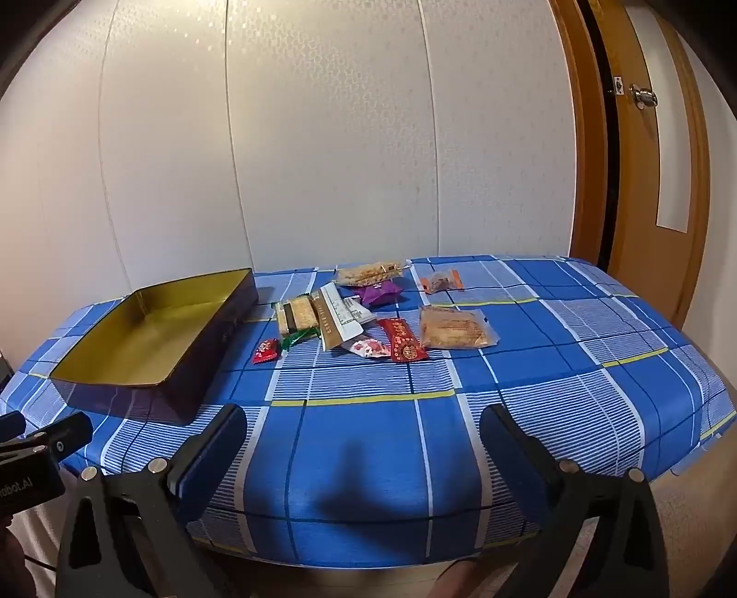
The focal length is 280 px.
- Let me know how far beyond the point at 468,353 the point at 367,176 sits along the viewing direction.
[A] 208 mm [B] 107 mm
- A
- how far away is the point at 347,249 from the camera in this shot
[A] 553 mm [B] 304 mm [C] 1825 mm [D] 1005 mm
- A
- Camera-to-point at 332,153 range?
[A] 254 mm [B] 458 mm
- B
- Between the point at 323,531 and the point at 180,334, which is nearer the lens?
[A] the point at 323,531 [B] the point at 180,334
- A
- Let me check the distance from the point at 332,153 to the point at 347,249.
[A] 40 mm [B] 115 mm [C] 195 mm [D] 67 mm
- C
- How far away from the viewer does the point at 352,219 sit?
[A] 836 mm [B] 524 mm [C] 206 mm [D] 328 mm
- B
